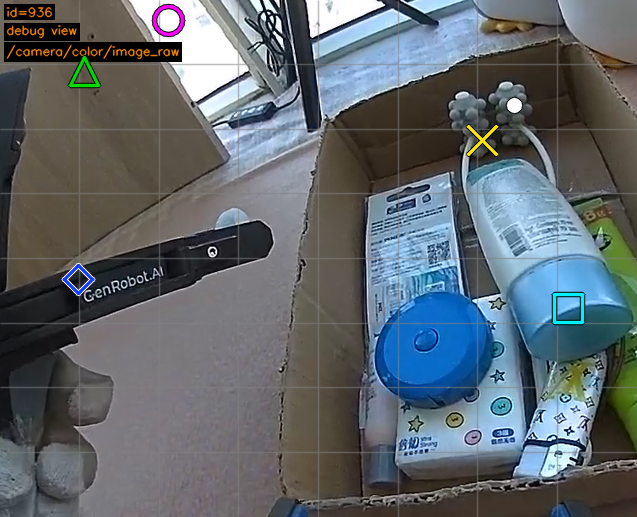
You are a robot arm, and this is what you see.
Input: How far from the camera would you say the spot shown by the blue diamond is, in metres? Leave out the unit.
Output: 0.156
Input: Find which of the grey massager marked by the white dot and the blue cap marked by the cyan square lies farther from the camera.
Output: grey massager
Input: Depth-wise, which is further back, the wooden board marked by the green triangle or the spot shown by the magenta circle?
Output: spot shown by the magenta circle
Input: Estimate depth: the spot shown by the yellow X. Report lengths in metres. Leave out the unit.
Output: 0.320
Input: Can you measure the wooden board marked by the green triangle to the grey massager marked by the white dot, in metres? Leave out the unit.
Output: 0.443
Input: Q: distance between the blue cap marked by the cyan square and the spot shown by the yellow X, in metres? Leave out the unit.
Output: 0.181
